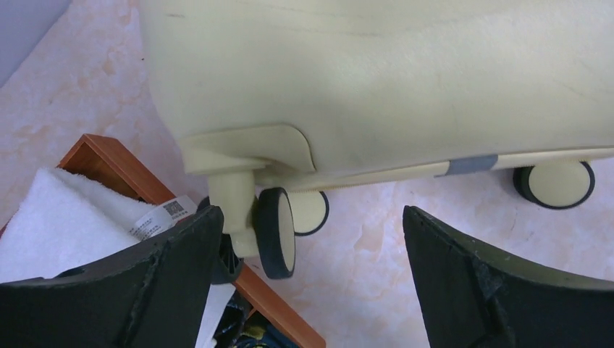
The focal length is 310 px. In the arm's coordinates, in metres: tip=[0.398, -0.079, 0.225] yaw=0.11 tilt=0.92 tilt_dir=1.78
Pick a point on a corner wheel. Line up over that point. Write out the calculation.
Corner wheel: pixel (279, 232)
Going straight down, the gripper lands at: (335, 199)
Gap right in the image ≈ -0.019 m
Gap up in the image ≈ -0.011 m
Image right, in the arm's axes = (cos(yaw), sin(yaw)) = (cos(0.11), sin(0.11)) = (0.994, 0.110)
Image up, in the arm's axes = (-sin(yaw), cos(yaw)) = (-0.110, 0.994)
Move = gap right × image right + gap up × image up = -0.019 × (0.994, 0.110) + (-0.011) × (-0.110, 0.994) = (-0.018, -0.013) m
Target = tip + move = (0.398, -0.079) + (-0.018, -0.013) = (0.380, -0.092) m
Length of the move = √((-0.018)² + (-0.013)²) = 0.022 m
Lined up already (within 0.02 m)? 0.022 ≥ 0.02, so no
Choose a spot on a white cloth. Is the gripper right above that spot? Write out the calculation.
White cloth: pixel (65, 210)
Going straight down, the gripper lands at: (335, 199)
Gap right in the image ≈ -0.241 m
Gap up in the image ≈ -0.009 m
Image right, in the arm's axes = (cos(yaw), sin(yaw)) = (cos(0.11), sin(0.11)) = (0.994, 0.110)
Image up, in the arm's axes = (-sin(yaw), cos(yaw)) = (-0.110, 0.994)
Move = gap right × image right + gap up × image up = -0.241 × (0.994, 0.110) + (-0.009) × (-0.110, 0.994) = (-0.239, -0.035) m
Target = tip + move = (0.398, -0.079) + (-0.239, -0.035) = (0.159, -0.114) m
Length of the move = √((-0.239)² + (-0.035)²) = 0.242 m
Lined up (within 0.02 m)? 0.242 ≥ 0.02, so no
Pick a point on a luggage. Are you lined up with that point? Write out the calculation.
Luggage: pixel (376, 72)
Going straight down, the gripper lands at: (335, 199)
Gap right in the image ≈ 0.030 m
Gap up in the image ≈ 0.060 m
Image right, in the arm's axes = (cos(yaw), sin(yaw)) = (cos(0.11), sin(0.11)) = (0.994, 0.110)
Image up, in the arm's axes = (-sin(yaw), cos(yaw)) = (-0.110, 0.994)
Move = gap right × image right + gap up × image up = 0.030 × (0.994, 0.110) + 0.060 × (-0.110, 0.994) = (0.023, 0.063) m
Target = tip + move = (0.398, -0.079) + (0.023, 0.063) = (0.421, -0.016) m
Length of the move = √(0.023² + 0.063²) = 0.067 m
Lined up (within 0.02 m)? 0.067 ≥ 0.02, so no
